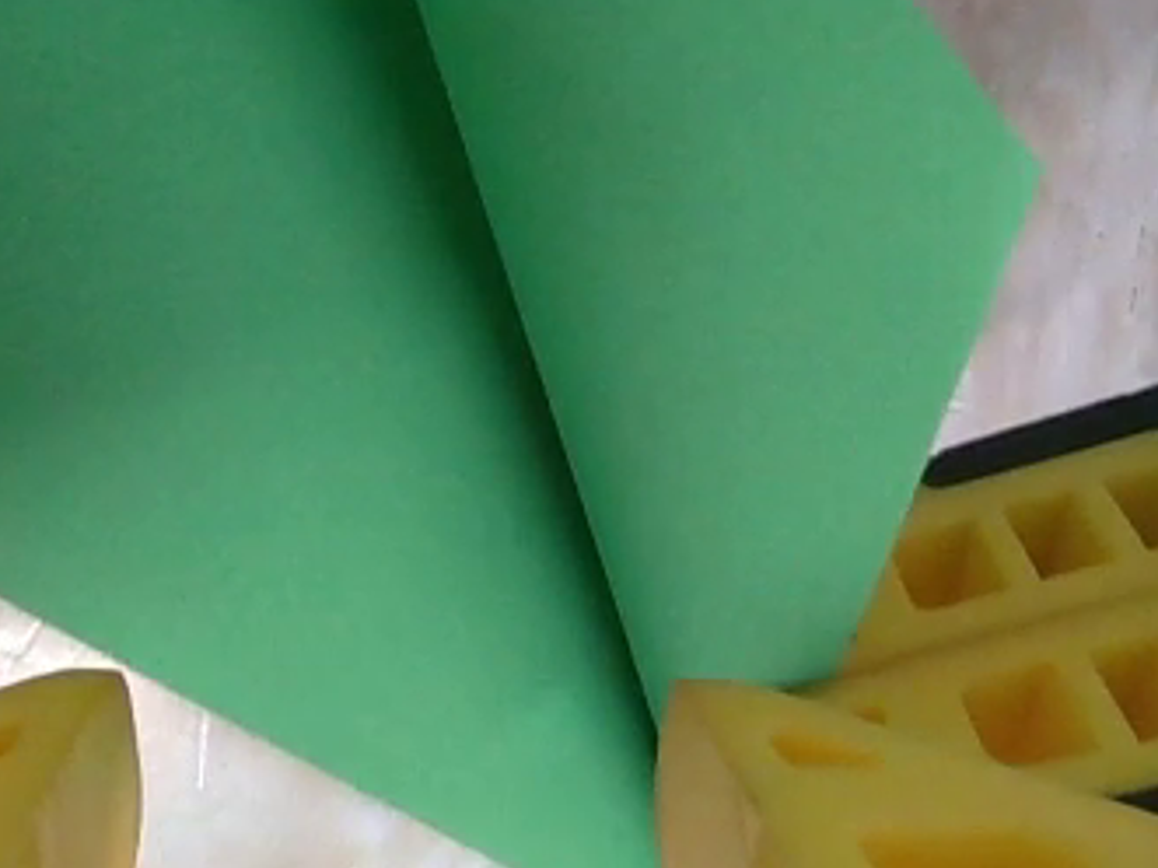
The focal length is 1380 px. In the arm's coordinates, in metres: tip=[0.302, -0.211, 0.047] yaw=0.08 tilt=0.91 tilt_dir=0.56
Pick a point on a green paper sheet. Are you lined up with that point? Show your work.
Green paper sheet: at (218, 19)
Going straight down, the gripper lands at: (105, 628)
Offset right in the picture: about 0.011 m
Offset up in the picture: about 0.051 m
Picture right, in the arm's axes = (cos(yaw), sin(yaw)) = (cos(0.08), sin(0.08)) = (0.997, 0.080)
Picture up, in the arm's axes = (-sin(yaw), cos(yaw)) = (-0.080, 0.997)
Move = offset right * picture right + offset up * picture up = 0.011 * (0.997, 0.080) + 0.051 * (-0.080, 0.997) = (0.007, 0.052) m
New position = tip + move = (0.302, -0.211) + (0.007, 0.052) = (0.309, -0.159) m
Distance to move = sqrt(0.007^2 + 0.052^2) = 0.052 m
Lined up (within 0.02 m)? 0.052 >= 0.02, so no
